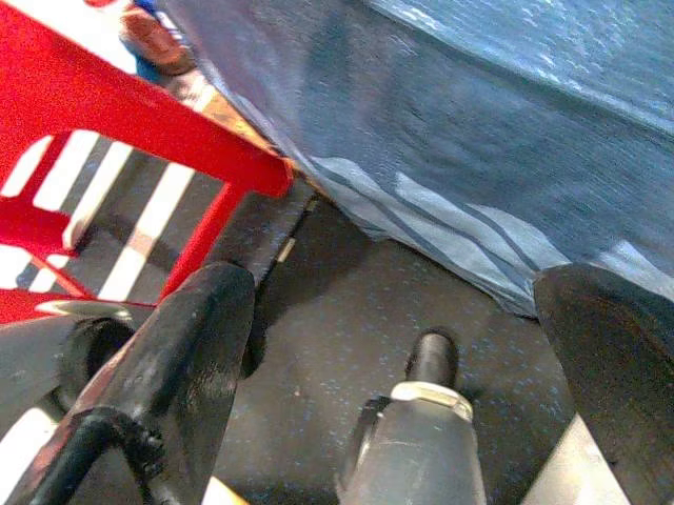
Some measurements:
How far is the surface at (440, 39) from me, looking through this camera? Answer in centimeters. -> 15.5
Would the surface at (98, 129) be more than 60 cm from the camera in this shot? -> No
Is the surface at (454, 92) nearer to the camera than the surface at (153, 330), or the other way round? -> surface at (153, 330)
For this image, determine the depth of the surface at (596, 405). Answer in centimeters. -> 8.1
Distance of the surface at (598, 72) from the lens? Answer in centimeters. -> 13.1
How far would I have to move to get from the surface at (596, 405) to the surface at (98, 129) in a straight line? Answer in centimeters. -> 41.4
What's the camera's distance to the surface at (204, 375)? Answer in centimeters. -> 6.9
